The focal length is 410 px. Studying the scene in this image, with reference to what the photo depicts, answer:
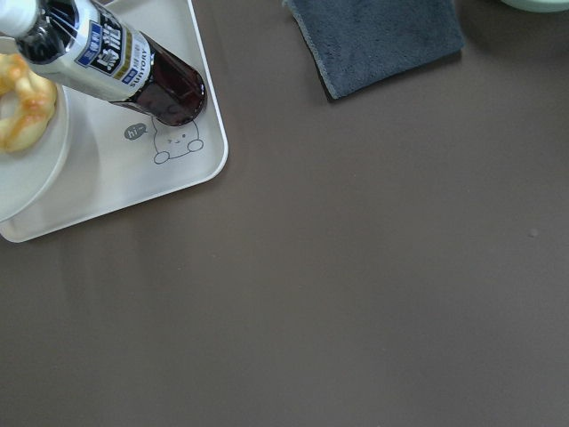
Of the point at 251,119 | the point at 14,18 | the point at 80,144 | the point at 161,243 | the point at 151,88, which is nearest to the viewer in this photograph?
the point at 14,18

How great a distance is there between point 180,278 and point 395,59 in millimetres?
305

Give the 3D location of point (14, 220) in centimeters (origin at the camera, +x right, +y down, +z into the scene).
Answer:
(-32.9, 1.0, 49.7)

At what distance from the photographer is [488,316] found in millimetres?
356

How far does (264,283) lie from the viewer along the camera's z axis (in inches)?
16.22

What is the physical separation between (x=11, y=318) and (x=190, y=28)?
16.00 inches

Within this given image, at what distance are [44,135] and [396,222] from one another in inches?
14.53

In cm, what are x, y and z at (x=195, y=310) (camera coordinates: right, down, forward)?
(-9.5, 10.3, 43.3)

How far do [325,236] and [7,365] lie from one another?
42.7 cm

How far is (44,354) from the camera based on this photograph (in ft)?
1.595

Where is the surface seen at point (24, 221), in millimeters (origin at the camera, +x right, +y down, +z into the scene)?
(-314, 12, 494)

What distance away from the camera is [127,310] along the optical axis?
1.494 ft

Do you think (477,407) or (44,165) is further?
(44,165)

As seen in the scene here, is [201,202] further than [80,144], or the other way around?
[80,144]

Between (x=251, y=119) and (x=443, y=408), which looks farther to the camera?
(x=251, y=119)

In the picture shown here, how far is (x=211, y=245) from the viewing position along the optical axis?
0.428 m

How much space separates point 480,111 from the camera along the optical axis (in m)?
0.359

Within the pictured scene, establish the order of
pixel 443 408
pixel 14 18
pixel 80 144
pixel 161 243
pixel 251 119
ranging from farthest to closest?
pixel 80 144 → pixel 161 243 → pixel 251 119 → pixel 443 408 → pixel 14 18

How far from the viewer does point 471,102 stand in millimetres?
361

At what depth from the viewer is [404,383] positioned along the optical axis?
0.375m

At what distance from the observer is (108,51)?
28.5 cm

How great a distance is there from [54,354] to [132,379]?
0.108 meters

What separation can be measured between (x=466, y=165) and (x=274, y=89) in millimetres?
195
